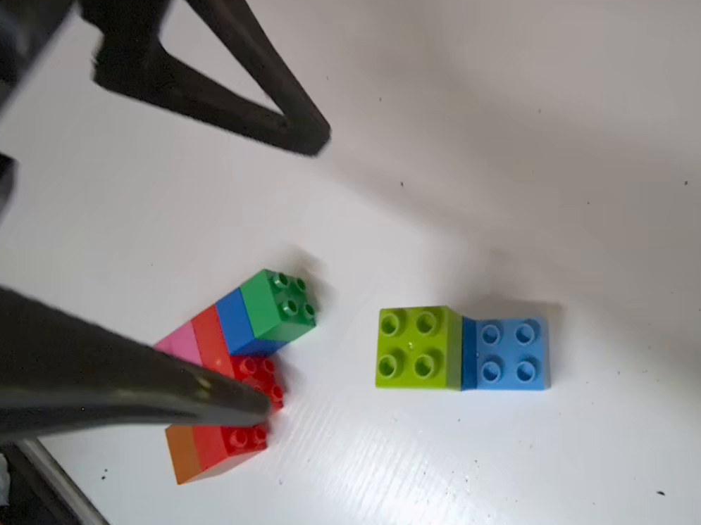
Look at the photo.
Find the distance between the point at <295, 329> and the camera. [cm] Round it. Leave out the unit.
28
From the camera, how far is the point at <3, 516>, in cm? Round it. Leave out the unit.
38
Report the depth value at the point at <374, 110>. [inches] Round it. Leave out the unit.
11
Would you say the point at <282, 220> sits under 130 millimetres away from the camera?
Nope.
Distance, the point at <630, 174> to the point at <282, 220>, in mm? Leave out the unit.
200
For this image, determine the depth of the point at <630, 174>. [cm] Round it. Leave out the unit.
21
